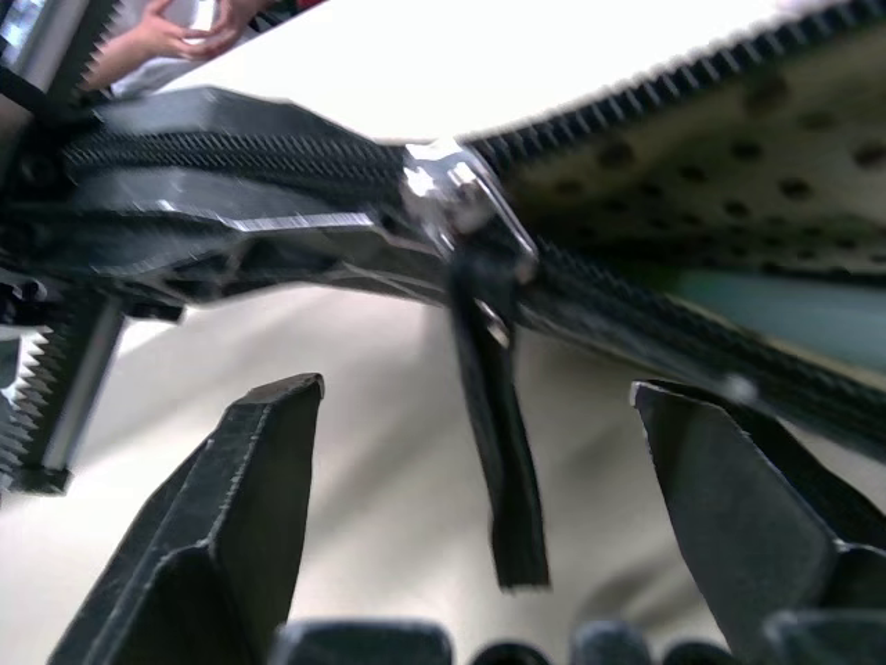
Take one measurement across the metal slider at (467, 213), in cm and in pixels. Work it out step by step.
Actual size ≈ 1.2 cm
Opposite edges: (433, 242), (502, 186)
Size in pixels = √((502 - 433)² + (242 - 186)²) = 89 px
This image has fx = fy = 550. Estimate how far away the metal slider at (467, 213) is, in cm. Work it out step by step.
Distance = focal length × actual size / size in pixels = 550 × 1.2 / 89 = 7.4 cm
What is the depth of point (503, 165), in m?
0.074
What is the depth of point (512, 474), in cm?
8.2
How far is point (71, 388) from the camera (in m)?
0.117
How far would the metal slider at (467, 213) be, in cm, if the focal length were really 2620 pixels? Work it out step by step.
Distance = focal length × actual size / size in pixels = 2620 × 1.2 / 89 = 35.3 cm
